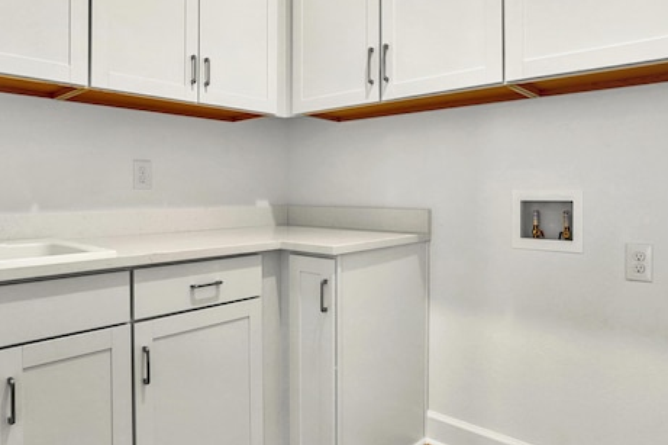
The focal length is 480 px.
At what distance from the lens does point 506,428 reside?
1.95 meters

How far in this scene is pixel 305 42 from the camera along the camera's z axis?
2065mm

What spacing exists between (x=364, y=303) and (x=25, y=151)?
134 cm

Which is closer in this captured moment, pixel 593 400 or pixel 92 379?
pixel 92 379

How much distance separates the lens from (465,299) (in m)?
2.02

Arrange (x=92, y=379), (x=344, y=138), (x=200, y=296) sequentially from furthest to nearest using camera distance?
(x=344, y=138) → (x=200, y=296) → (x=92, y=379)

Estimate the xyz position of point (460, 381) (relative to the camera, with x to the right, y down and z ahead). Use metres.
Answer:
(0.52, 0.66, 2.06)

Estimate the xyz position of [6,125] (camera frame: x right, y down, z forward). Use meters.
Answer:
(-1.15, -0.34, 1.66)

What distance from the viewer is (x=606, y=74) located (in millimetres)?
1466

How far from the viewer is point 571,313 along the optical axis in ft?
5.78

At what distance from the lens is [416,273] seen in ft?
6.74

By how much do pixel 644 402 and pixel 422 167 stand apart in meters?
1.14

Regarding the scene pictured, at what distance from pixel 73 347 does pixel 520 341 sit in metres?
1.54

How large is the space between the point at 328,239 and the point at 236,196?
0.74 metres

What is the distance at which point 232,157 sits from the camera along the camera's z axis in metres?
2.37

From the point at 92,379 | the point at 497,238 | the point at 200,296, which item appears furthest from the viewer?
the point at 497,238

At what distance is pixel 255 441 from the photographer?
180 cm

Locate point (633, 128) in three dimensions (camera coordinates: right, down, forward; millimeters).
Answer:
(981, -310, 1589)

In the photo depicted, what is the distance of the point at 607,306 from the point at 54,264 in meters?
1.72

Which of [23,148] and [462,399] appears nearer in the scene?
[23,148]

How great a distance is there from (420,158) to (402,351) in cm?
81

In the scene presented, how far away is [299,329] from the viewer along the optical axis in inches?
71.6
